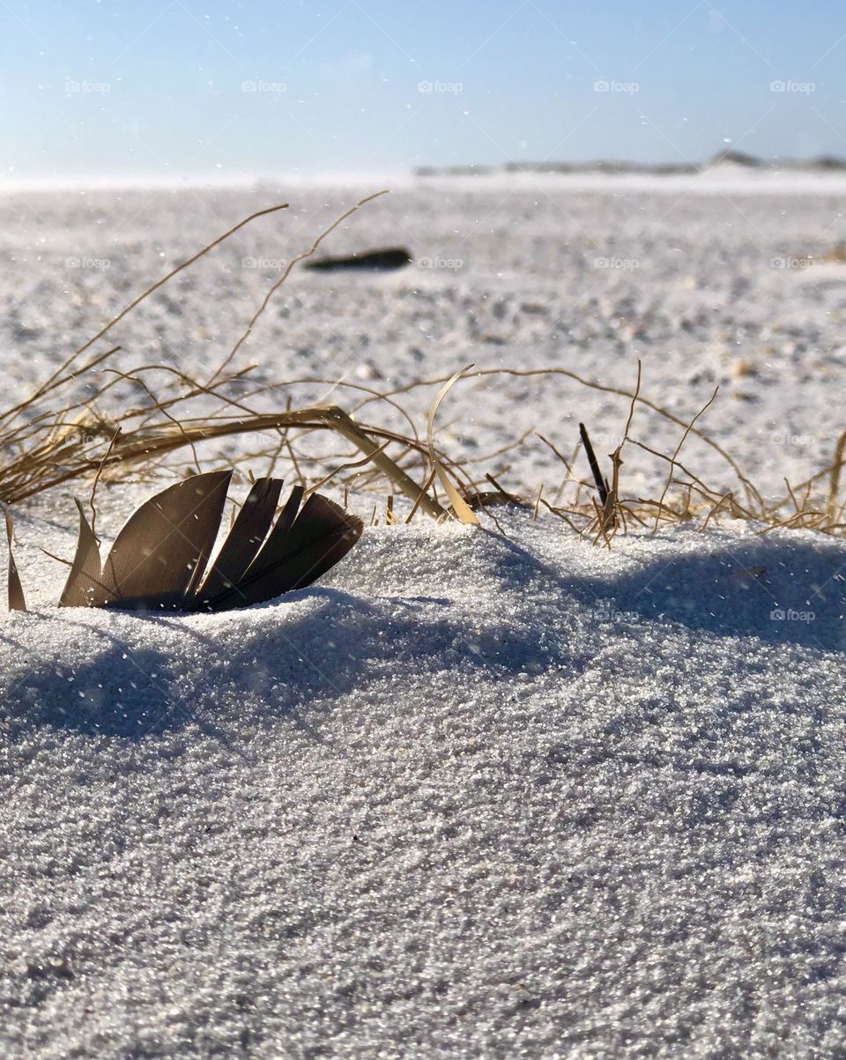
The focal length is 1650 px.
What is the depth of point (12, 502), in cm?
60.4
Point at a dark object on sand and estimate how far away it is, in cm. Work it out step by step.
Pixel: (188, 546)
Edges: (10, 584), (363, 527)
Apparent span = √((363 - 10)² + (584 - 527)²) = 358 px
Real span ≈ 11.0 cm
Distance = focal length · real span / apparent span = 1650 · 11.0 / 358 = 50.7 cm
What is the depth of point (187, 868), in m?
0.422
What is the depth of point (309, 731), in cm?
46.1
